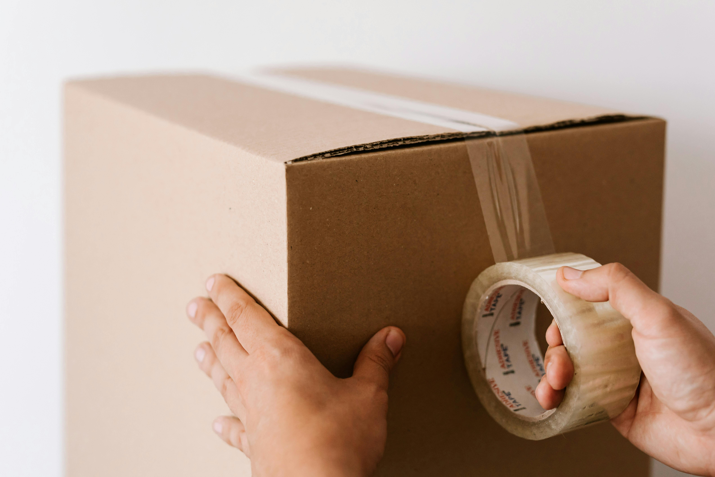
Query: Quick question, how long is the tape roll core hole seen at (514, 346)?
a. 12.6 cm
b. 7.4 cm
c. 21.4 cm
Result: b
